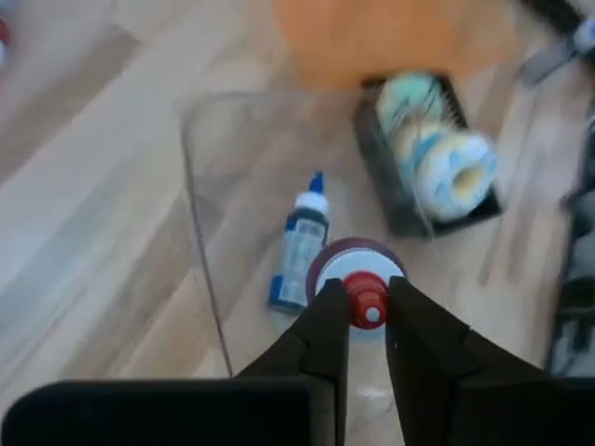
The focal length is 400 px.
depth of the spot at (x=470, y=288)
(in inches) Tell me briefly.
15.8 inches from the camera.
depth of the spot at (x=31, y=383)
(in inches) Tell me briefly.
10.4 inches from the camera.
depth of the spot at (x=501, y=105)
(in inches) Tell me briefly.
19.5 inches from the camera.
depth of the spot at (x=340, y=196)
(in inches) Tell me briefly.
14.8 inches from the camera.
